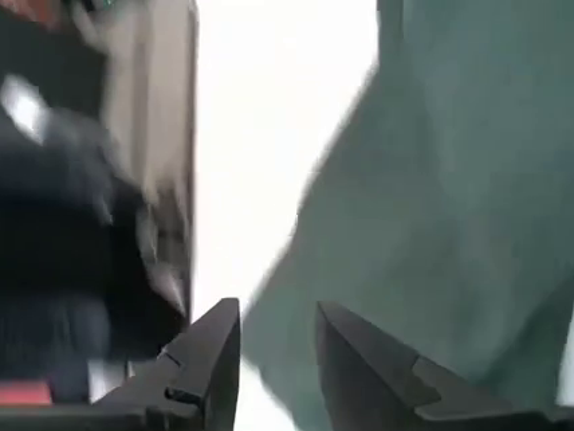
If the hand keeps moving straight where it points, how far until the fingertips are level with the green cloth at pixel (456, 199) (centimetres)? 14.3 centimeters.
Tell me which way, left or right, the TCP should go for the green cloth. Right, judging by the image.
